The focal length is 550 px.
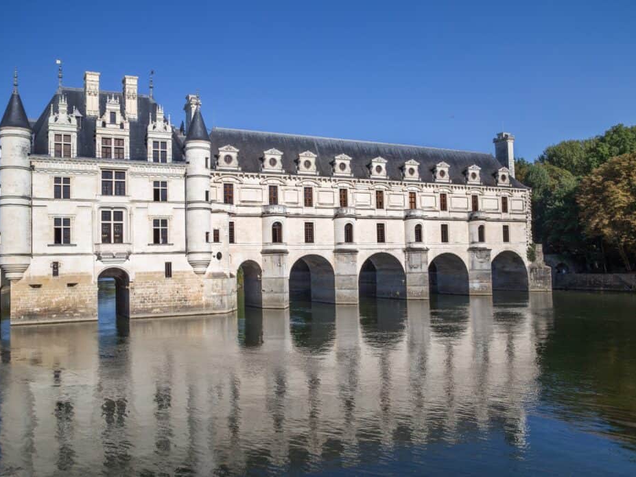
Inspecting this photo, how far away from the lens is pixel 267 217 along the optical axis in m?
39.4

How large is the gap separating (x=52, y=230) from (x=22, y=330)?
5980 millimetres

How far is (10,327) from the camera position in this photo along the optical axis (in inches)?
1197

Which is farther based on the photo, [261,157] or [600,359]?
[261,157]

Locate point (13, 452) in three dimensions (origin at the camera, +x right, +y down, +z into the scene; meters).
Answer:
(-6.39, 4.49, 11.32)

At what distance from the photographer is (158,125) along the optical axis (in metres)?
34.6

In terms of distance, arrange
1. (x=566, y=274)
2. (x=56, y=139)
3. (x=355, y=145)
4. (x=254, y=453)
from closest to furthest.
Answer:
(x=254, y=453) < (x=56, y=139) < (x=355, y=145) < (x=566, y=274)

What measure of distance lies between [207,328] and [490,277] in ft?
90.7

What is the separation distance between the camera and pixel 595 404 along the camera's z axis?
14.6 metres

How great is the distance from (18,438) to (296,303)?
110 ft

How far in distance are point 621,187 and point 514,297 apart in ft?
46.2

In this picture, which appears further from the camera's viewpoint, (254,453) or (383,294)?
(383,294)

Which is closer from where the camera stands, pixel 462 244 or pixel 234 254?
pixel 234 254

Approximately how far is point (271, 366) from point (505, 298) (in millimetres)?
32427

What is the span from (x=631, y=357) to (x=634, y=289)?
1356 inches

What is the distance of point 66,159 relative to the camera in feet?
104

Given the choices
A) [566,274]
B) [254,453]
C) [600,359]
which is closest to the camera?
[254,453]

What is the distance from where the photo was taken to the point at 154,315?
33.7 meters

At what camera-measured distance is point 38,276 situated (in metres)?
31.1

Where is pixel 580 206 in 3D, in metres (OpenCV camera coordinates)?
(24.87, -3.05, 52.38)

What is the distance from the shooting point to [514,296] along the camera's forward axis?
157 feet

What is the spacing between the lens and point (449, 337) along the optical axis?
26.5 meters

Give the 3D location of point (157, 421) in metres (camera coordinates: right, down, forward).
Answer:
(-3.94, 4.48, 13.33)
